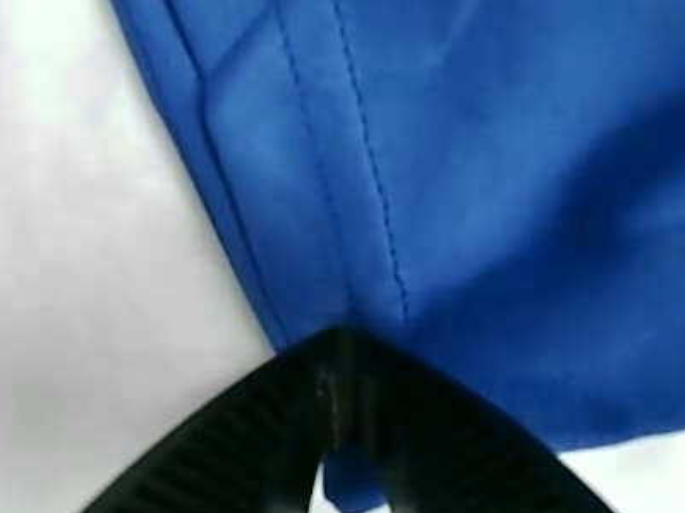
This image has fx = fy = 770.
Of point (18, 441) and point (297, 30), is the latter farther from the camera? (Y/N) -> N
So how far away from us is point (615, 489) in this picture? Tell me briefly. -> Around 13.8 centimeters.
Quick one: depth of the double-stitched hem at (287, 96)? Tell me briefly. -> I'd estimate 13.0 centimeters.
